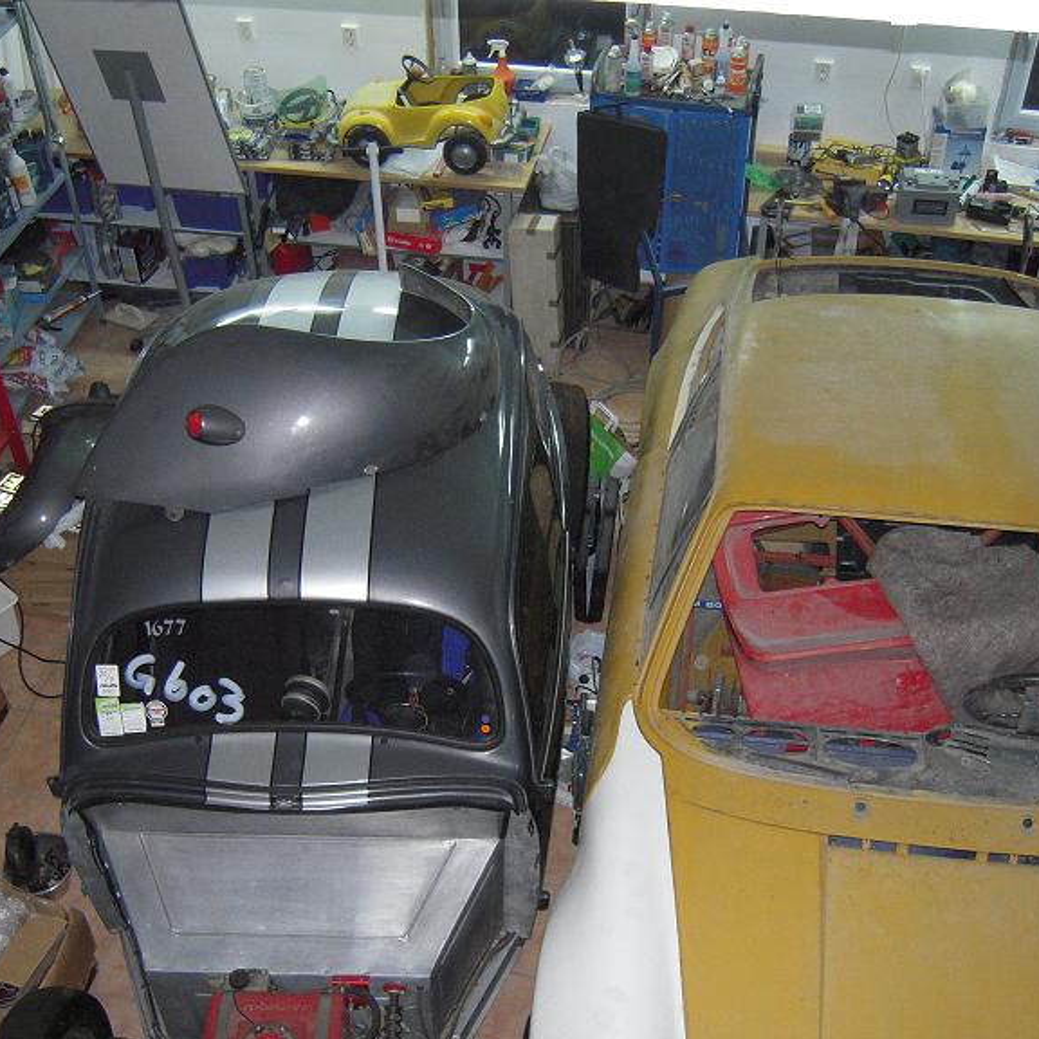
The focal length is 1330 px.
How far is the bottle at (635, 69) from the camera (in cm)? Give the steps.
Edge pixels: (633, 36), (633, 96)
Physical size ≈ 25.2 cm
Apparent size = 96 - 36 = 60 px
Distance = focal length * physical size / apparent size = 1330 * 25.2 / 60 = 558.6 cm
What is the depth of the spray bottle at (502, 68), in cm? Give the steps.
Edge pixels: (495, 39), (509, 98)
Physical size ≈ 26.8 cm
Apparent size = sqrt((509 - 495)^2 + (98 - 39)^2) = 61 px
Distance = focal length * physical size / apparent size = 1330 * 26.8 / 61 = 584.3 cm
